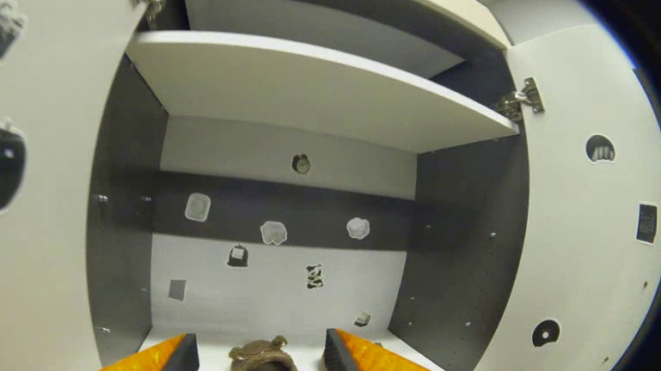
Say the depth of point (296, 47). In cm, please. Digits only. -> 23.4
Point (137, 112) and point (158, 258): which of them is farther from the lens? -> point (158, 258)
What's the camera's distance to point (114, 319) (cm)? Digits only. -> 20.8
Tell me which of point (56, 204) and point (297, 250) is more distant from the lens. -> point (297, 250)
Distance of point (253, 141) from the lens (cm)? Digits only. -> 44.6
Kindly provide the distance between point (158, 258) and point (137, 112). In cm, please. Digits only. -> 28.5
